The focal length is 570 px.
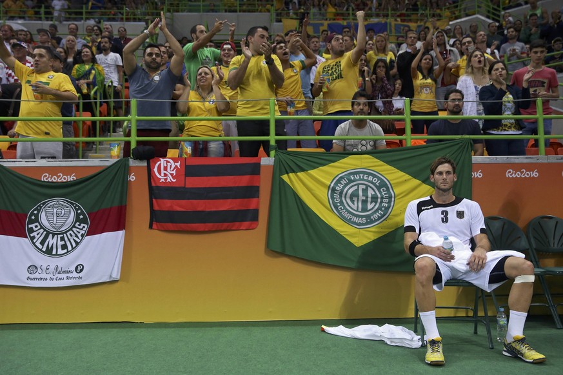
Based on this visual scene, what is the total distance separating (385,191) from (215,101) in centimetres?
238

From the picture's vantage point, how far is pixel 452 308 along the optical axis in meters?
6.57

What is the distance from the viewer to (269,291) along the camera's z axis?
6.77 m

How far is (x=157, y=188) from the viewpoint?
6.82m

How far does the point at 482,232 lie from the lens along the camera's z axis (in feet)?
19.0

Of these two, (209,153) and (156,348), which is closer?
(156,348)

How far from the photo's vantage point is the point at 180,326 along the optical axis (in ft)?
21.5

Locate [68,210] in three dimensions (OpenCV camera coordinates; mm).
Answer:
(-2536, 277, 6758)

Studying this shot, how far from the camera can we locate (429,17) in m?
20.3

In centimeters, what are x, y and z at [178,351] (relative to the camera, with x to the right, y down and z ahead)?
(-99, 159, 549)

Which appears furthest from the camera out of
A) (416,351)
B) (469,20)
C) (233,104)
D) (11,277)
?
(469,20)

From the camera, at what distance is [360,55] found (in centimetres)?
796

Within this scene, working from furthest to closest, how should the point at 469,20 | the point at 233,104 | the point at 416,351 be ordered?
the point at 469,20 → the point at 233,104 → the point at 416,351

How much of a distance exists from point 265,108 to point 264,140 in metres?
0.45

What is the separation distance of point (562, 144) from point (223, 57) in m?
5.77

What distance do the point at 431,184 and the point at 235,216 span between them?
2.42m

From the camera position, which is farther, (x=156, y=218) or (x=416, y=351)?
(x=156, y=218)

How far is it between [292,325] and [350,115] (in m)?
3.14

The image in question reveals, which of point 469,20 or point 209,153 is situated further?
point 469,20

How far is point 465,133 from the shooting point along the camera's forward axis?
7.44m

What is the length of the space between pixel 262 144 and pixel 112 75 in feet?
20.2

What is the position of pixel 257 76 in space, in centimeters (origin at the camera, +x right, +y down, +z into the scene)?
(-31, -144, 739)

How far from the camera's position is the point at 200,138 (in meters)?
6.63
